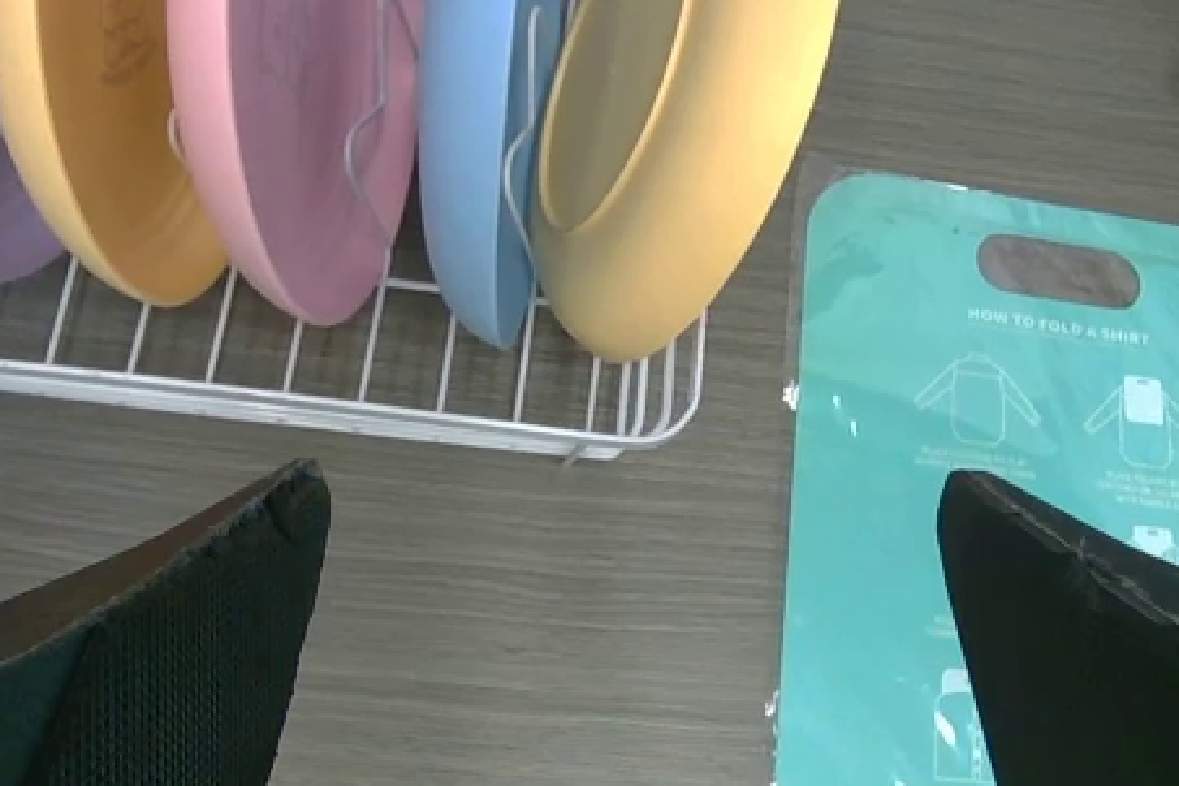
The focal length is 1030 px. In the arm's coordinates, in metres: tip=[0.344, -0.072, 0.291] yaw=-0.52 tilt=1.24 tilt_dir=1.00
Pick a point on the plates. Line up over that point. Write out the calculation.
Plates: at (326, 48)
Where the gripper would land: (552, 654)
Offset right in the image ≈ -0.088 m
Offset up in the image ≈ 0.187 m
Image right, in the arm's axes = (cos(yaw), sin(yaw)) = (cos(-0.52), sin(-0.52)) = (0.868, -0.497)
Image up, in the arm's axes = (-sin(yaw), cos(yaw)) = (0.497, 0.868)
Move = offset right × image right + offset up × image up = -0.088 × (0.868, -0.497) + 0.187 × (0.497, 0.868) = (0.017, 0.206) m
New position = tip + move = (0.344, -0.072) + (0.017, 0.206) = (0.361, 0.134) m
Distance to move = √(0.017² + 0.206²) = 0.207 m
Lined up already (within 0.02 m)? 0.207 ≥ 0.02, so no
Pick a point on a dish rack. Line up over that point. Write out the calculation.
Dish rack: at (248, 360)
Where the gripper would land: (552, 654)
Offset right in the image ≈ -0.128 m
Offset up in the image ≈ 0.115 m
Image right, in the arm's axes = (cos(yaw), sin(yaw)) = (cos(-0.52), sin(-0.52)) = (0.868, -0.497)
Image up, in the arm's axes = (-sin(yaw), cos(yaw)) = (0.497, 0.868)
Move = offset right × image right + offset up × image up = -0.128 × (0.868, -0.497) + 0.115 × (0.497, 0.868) = (-0.054, 0.163) m
New position = tip + move = (0.344, -0.072) + (-0.054, 0.163) = (0.290, 0.091) m
Distance to move = √((-0.054)² + 0.163²) = 0.172 m
Lined up already (within 0.02 m)? 0.172 ≥ 0.02, so no
